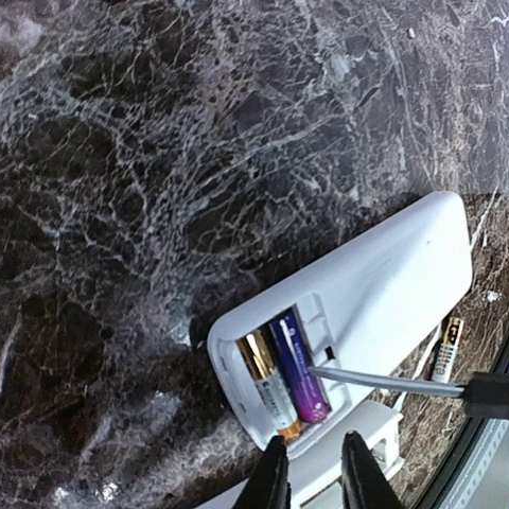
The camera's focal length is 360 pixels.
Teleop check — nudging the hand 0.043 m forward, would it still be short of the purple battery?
No

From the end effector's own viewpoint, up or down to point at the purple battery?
Up

